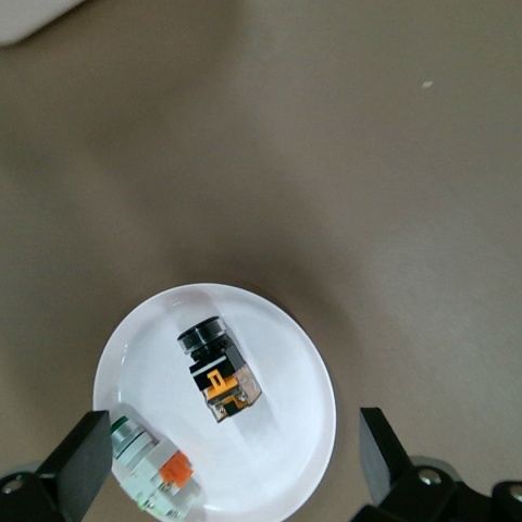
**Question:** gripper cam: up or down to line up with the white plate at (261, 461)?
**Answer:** down

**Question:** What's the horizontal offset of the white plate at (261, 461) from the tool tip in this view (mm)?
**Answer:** right by 11

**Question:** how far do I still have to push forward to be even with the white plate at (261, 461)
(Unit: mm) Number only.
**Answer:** 135

